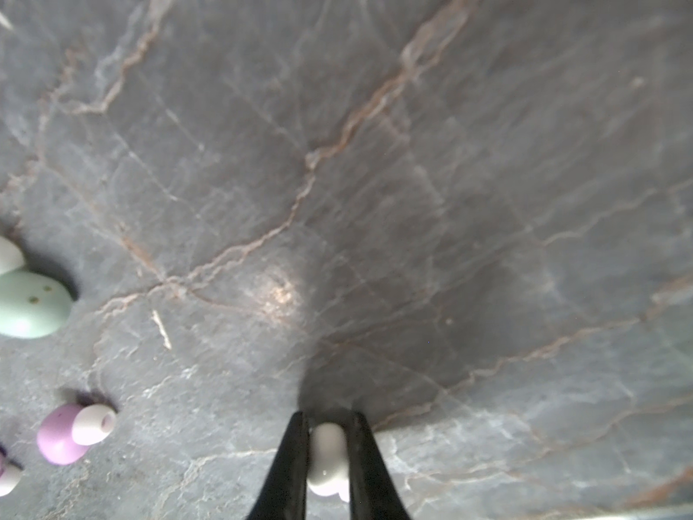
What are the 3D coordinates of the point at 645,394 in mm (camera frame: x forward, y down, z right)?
(80, 32, 77)

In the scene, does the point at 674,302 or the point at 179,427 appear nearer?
the point at 674,302

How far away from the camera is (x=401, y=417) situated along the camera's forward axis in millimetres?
93

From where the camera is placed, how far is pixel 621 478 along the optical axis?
0.10 m

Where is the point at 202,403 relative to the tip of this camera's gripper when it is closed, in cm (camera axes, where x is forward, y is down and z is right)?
(0.5, -0.4, -4.4)

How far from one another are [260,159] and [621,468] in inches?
5.29

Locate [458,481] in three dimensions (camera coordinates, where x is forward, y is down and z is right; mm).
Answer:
(106, 74, 40)

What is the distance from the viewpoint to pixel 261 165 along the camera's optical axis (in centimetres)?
6.0

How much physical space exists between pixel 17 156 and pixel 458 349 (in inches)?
4.53

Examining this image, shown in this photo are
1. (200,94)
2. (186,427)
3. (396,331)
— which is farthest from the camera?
(186,427)

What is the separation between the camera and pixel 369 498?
61 millimetres

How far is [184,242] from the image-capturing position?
0.07m

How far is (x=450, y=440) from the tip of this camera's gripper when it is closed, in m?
0.04

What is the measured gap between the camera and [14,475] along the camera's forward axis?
0.437 ft

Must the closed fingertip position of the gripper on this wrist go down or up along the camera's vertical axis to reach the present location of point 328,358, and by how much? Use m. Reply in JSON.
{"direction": "up", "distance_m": 0.024}

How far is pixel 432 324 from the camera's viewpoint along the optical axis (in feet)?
0.25

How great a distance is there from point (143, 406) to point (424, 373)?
0.10m

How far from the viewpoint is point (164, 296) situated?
78mm

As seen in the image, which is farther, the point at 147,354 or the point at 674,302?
the point at 147,354

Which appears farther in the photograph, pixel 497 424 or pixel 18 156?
pixel 497 424

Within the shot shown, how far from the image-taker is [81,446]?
0.10 meters

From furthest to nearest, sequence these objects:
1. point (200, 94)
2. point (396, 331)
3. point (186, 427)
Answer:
point (186, 427) > point (396, 331) > point (200, 94)

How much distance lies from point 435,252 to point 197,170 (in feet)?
0.18

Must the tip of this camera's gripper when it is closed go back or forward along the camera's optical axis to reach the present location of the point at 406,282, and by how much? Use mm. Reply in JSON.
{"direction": "back", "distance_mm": 24}

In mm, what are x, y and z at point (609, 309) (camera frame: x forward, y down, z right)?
(69, 11, 59)

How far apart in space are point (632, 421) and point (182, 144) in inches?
5.21

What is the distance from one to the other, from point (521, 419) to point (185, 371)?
104 millimetres
